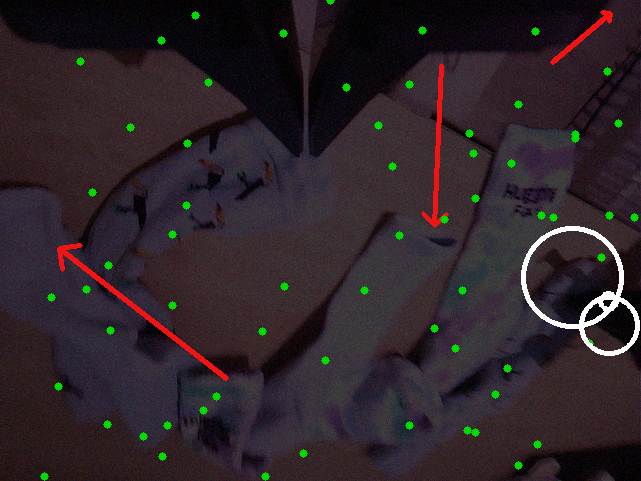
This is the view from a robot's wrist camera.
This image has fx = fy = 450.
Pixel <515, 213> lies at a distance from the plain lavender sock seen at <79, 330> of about 30.4cm.
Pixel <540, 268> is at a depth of 41.2cm.
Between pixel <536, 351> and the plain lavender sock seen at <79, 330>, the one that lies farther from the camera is pixel <536, 351>.
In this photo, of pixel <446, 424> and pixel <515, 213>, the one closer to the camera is pixel <515, 213>.
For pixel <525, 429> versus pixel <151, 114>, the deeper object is pixel <525, 429>.
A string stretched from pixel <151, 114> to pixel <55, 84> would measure 4.7cm.
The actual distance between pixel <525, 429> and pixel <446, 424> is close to 18.4cm.
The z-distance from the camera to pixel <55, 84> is 22.7cm.
